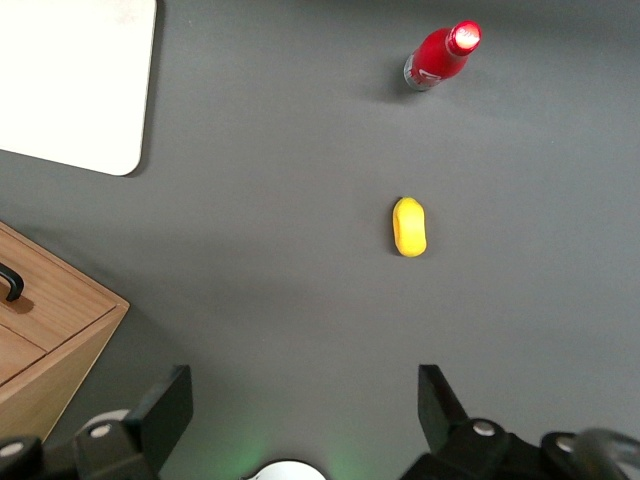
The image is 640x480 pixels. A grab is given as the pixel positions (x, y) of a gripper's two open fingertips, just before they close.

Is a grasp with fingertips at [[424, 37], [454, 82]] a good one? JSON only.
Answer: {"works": false, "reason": "slips"}

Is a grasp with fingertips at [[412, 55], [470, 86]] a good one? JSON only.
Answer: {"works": false, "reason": "slips"}

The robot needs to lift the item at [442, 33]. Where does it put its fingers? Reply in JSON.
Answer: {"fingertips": [[436, 27], [466, 72]]}

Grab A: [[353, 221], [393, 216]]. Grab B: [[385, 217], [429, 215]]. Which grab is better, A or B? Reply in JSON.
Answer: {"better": "B", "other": "finger_hits_object"}

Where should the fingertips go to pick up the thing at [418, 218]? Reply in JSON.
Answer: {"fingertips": [[386, 227], [426, 223]]}

